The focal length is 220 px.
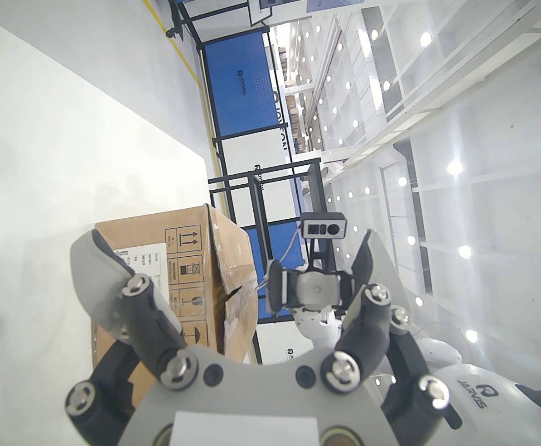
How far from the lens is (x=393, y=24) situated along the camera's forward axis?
11.096 feet

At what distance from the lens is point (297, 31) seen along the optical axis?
440.2 centimetres

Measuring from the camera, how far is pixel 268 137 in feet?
10.56

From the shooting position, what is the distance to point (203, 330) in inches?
9.47

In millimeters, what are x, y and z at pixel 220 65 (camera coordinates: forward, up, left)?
(3177, 2398, 750)

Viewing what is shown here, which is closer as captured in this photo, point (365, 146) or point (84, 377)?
point (84, 377)

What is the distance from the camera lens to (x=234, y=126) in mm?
3221

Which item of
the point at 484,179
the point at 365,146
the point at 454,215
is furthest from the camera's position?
the point at 365,146

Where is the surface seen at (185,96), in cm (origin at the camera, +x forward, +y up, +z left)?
(241.7, 146.5, 97.6)

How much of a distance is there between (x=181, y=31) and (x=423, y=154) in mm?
4485

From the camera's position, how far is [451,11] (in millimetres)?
2785

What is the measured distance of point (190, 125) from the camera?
8.025 ft

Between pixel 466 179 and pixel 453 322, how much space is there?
2689 millimetres

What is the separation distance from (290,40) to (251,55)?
2020 millimetres

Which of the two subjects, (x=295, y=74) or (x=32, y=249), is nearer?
(x=32, y=249)

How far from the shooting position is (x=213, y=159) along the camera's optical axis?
10.156ft

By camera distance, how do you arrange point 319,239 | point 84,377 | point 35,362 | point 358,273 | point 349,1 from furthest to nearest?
point 349,1 > point 319,239 > point 84,377 > point 35,362 > point 358,273

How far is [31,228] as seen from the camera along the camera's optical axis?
0.631 ft

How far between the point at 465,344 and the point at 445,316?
1.838ft

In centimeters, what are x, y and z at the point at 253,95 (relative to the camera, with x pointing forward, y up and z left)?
(318.3, 190.2, 25.9)

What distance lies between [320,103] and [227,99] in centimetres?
303.2

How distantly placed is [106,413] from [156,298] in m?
0.04
